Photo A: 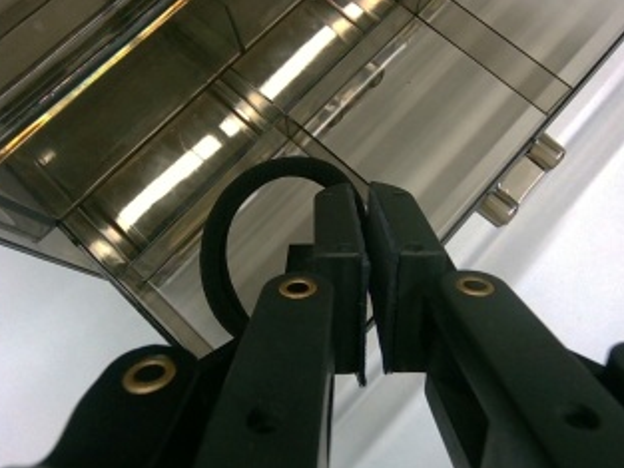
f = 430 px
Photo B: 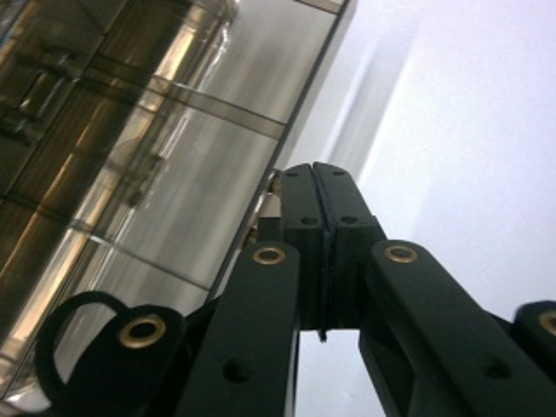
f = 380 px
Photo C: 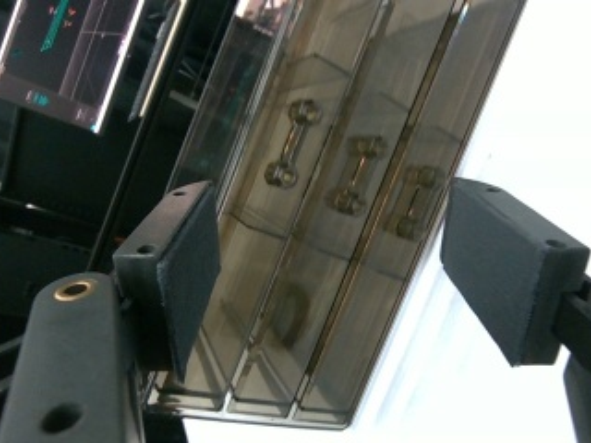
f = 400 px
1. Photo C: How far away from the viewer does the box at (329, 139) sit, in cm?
16.2cm
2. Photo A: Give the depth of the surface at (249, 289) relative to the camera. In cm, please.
18.0cm
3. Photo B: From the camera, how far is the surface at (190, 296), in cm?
18.6cm
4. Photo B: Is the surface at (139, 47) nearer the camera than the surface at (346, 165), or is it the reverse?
the surface at (139, 47)
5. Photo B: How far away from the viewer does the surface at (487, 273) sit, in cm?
17.2cm
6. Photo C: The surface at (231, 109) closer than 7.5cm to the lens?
no
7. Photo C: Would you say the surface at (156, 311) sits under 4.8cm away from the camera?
no
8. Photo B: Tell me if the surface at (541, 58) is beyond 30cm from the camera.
no
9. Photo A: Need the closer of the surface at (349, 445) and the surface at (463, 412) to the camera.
the surface at (463, 412)
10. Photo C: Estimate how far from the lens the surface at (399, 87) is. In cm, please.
17.0cm
